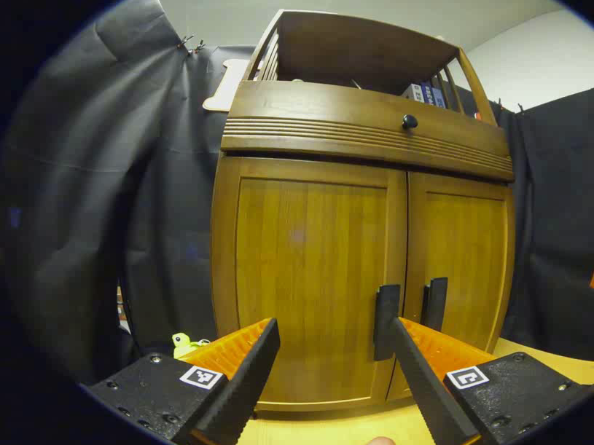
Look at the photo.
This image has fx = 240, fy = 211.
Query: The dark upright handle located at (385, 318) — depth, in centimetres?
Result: Around 25.1 centimetres
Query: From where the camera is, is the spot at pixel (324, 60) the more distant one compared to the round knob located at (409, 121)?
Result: Yes
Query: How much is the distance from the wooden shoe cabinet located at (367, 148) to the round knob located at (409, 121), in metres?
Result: Around 0.084 metres
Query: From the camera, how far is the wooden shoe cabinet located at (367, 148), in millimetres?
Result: Around 280 millimetres
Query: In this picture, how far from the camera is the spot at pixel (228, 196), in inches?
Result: Around 10.8 inches
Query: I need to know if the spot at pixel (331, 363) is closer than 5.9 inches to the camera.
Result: No
